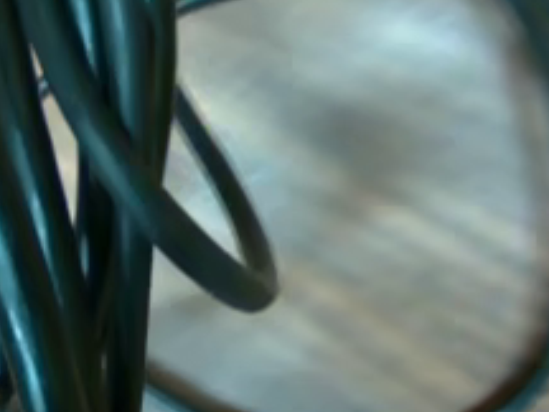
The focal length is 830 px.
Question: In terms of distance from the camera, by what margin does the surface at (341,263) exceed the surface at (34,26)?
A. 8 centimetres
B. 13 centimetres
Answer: B. 13 centimetres

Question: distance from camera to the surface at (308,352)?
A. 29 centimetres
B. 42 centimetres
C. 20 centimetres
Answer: C. 20 centimetres

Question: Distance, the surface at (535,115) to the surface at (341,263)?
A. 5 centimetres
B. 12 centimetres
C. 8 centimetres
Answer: A. 5 centimetres

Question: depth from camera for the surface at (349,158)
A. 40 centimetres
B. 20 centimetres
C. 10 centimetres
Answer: B. 20 centimetres

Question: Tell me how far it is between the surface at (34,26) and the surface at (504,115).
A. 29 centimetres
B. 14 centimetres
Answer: B. 14 centimetres

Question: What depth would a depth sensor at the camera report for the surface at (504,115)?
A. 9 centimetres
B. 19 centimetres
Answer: B. 19 centimetres

